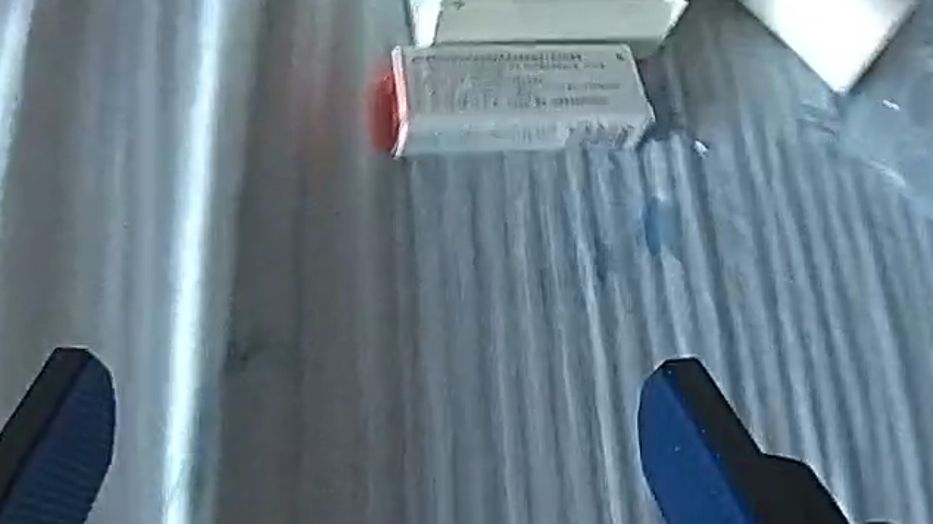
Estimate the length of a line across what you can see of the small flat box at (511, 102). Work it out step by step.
Physical span ≈ 2.9 cm
Edges: (510, 45), (512, 151)
Apparent span = sqrt((512 - 510)^2 + (151 - 45)^2) = 106 px
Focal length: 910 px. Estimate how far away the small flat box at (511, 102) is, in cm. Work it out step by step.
Depth = focal length * physical span / apparent span = 910 * 2.9 / 106 = 24.9 cm
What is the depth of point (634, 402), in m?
0.214
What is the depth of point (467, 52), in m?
0.244
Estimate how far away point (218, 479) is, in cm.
19.7
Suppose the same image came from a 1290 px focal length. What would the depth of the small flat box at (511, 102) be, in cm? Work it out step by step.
Depth = focal length * physical span / apparent span = 1290 * 2.9 / 106 = 35.3 cm
